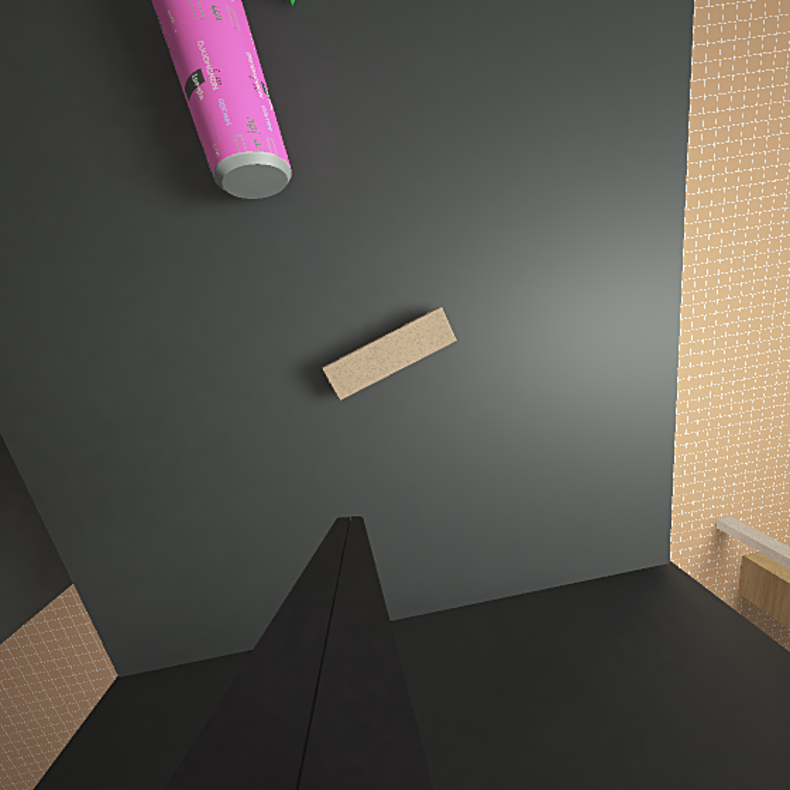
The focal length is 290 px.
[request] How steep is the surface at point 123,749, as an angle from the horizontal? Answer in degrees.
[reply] around 90 deg
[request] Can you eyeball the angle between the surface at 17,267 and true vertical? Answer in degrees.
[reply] around 90 deg
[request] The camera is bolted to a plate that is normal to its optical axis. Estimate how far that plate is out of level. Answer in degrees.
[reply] around 13 deg
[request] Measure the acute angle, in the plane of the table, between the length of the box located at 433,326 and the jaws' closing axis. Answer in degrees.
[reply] around 26 deg
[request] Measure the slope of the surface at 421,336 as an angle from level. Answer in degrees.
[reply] around 0 deg
